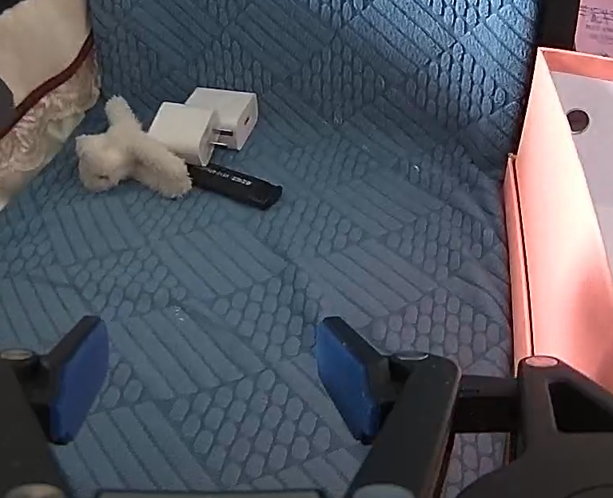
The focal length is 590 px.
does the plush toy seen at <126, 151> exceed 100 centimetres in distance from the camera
No.

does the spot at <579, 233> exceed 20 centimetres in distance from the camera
Yes.

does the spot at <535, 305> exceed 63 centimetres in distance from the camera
No.

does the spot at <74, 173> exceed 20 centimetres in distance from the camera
Yes.

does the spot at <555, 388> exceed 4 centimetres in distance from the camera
Yes.

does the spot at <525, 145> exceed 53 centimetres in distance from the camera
No.

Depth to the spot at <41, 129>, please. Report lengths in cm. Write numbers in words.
Forty-four centimetres.

